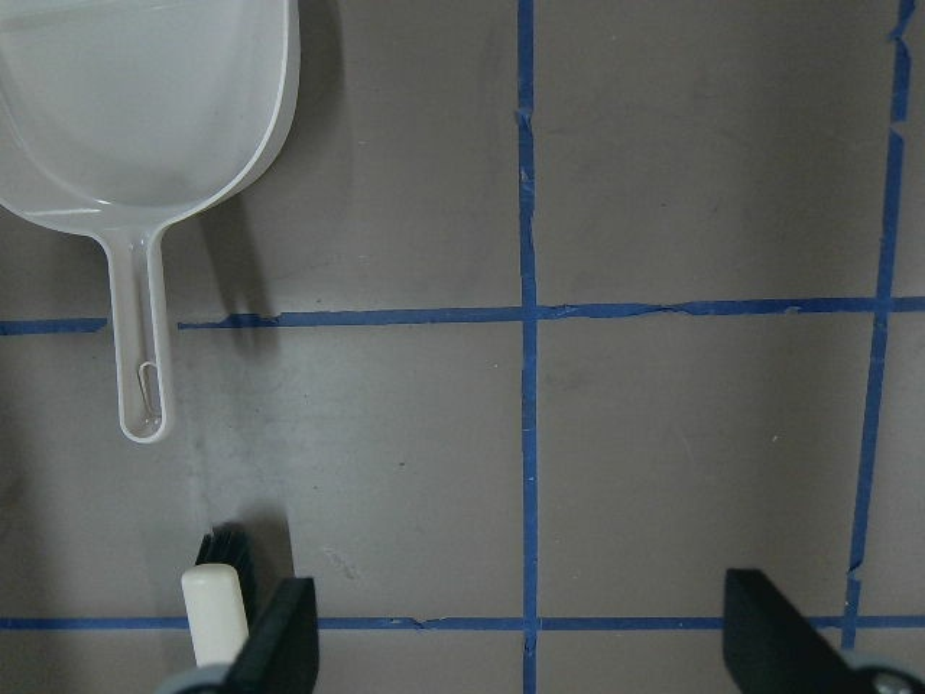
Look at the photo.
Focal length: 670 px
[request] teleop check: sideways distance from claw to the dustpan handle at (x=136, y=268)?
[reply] 211 millimeters to the left
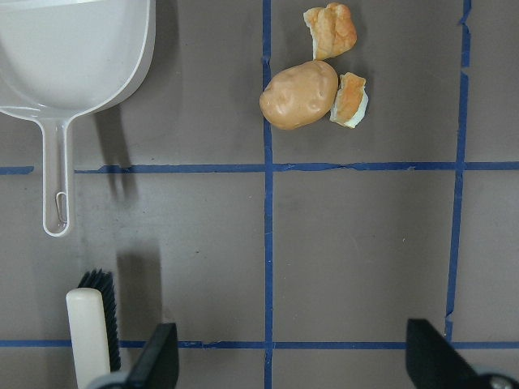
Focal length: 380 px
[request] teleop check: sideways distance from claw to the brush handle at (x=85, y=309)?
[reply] 222 millimeters to the left
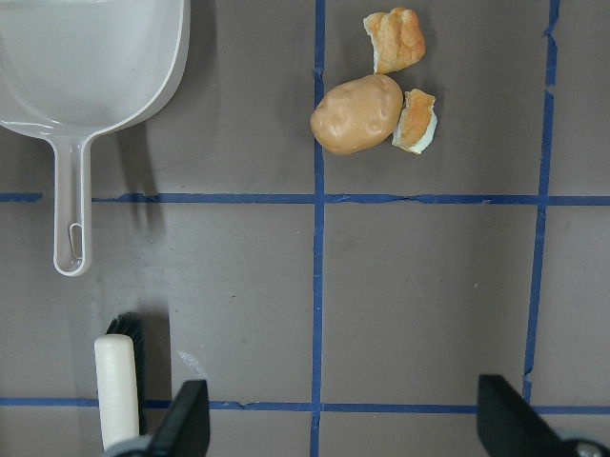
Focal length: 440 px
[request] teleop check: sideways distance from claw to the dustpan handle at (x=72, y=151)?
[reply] 229 millimeters to the left
